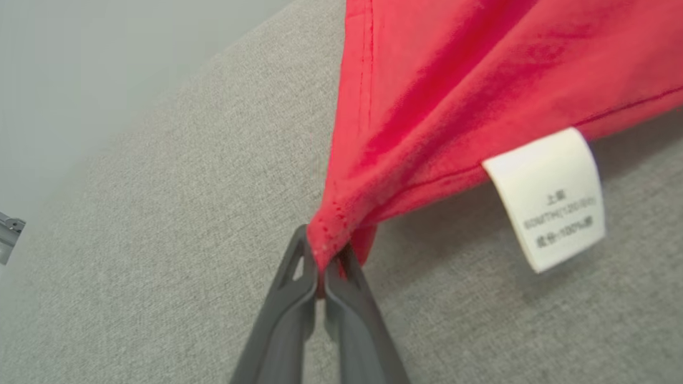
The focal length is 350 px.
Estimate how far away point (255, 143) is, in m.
0.208
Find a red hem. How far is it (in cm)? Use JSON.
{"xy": [328, 237], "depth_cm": 9.7}
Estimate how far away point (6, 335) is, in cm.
24.0
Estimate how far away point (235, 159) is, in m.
0.209
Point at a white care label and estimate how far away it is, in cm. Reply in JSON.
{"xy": [546, 197], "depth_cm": 8.8}
